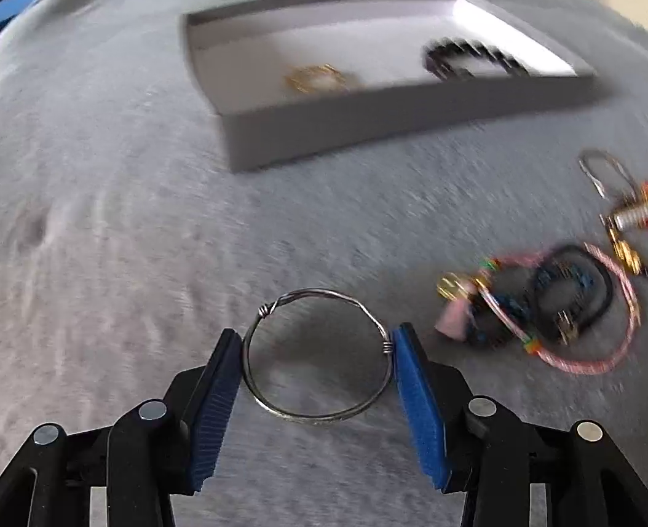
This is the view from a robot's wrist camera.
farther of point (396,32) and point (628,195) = point (396,32)
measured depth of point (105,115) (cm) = 22.1
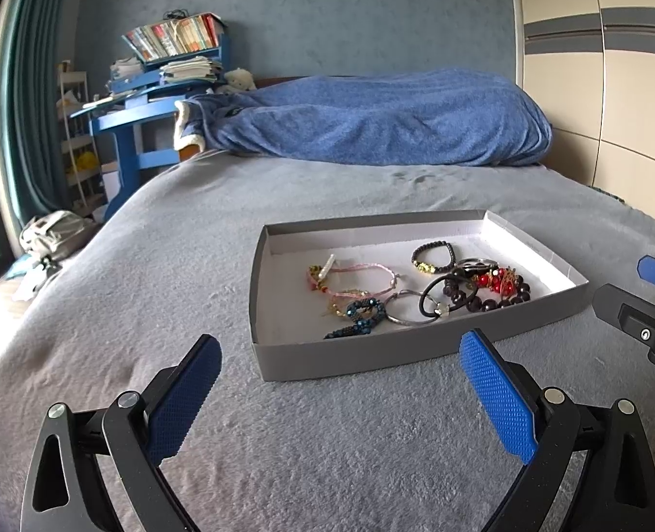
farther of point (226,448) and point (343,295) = point (343,295)
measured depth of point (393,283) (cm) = 26.3
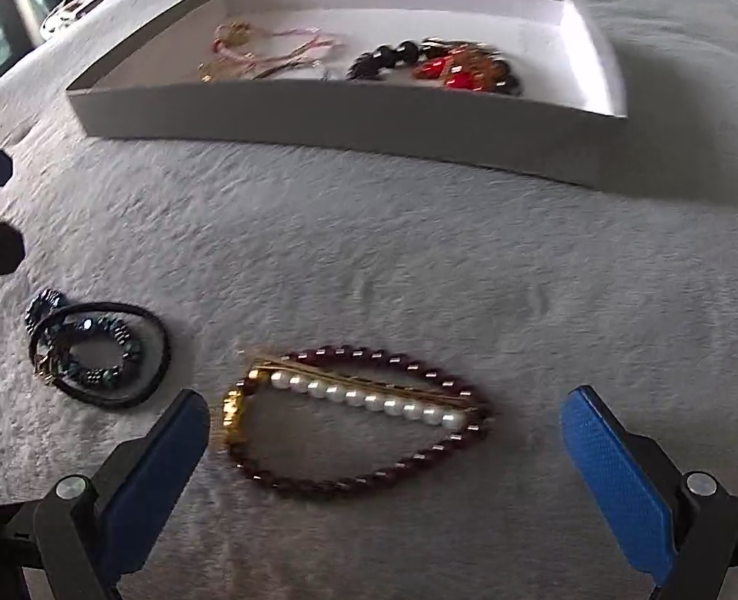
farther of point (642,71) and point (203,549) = point (642,71)
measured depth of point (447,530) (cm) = 10.1
